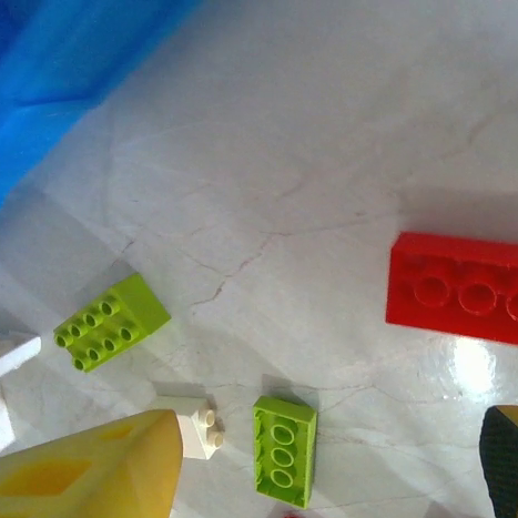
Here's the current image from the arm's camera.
Say the lime green lego at [128, 313] is blown rightward. Does it drift toward the middle or the edge of the image?
the middle

Imagine a barrier running down the left edge of the frame. Which would be nearer to it sideways, the lime green lego at [128, 313] or the red lego at [480, 288]?
the lime green lego

Does a rightward nudge carry the red lego at [480, 288] away from the centre or toward the centre of the image?
away from the centre

